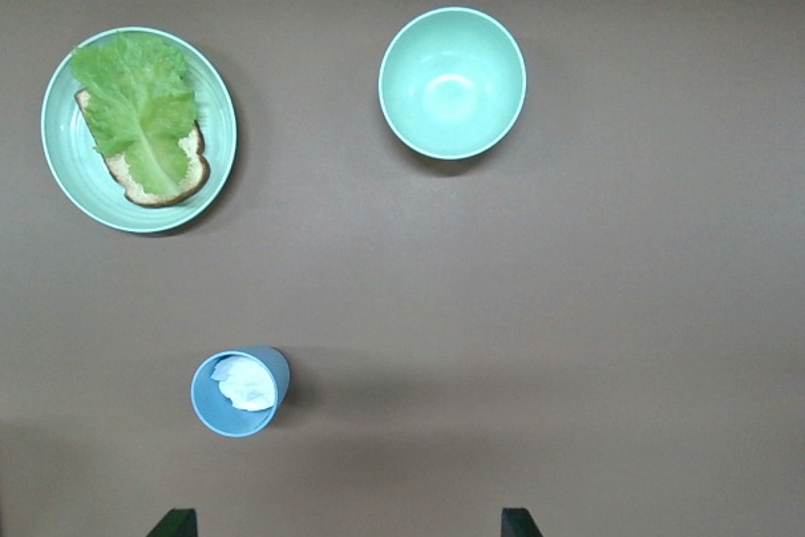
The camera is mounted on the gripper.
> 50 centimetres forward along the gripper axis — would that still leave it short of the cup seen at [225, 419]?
no
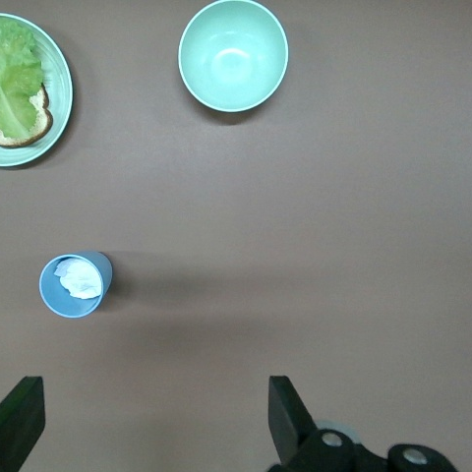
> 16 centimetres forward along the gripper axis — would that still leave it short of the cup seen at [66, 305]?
yes
